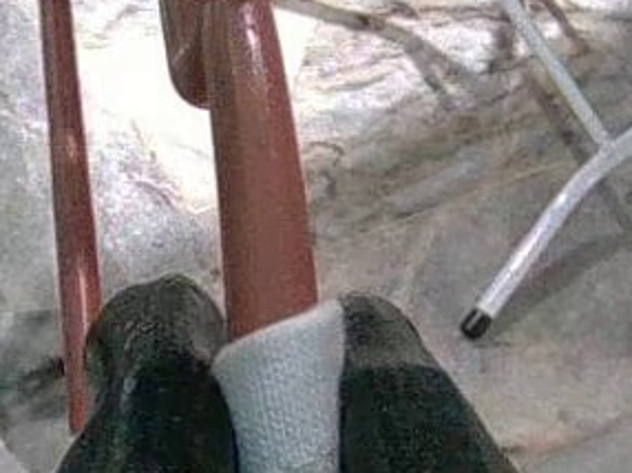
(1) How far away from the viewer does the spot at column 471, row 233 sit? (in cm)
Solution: The camera is 105.5 cm from the spot at column 471, row 233.
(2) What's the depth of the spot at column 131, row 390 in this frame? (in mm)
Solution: Around 70 mm.
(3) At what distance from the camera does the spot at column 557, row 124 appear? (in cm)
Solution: The camera is 115.3 cm from the spot at column 557, row 124.
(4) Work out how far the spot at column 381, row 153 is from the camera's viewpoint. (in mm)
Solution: The camera is 1058 mm from the spot at column 381, row 153.
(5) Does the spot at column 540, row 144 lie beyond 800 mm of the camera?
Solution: yes
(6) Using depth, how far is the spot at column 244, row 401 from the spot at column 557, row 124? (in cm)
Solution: It comes to 112.9 cm.
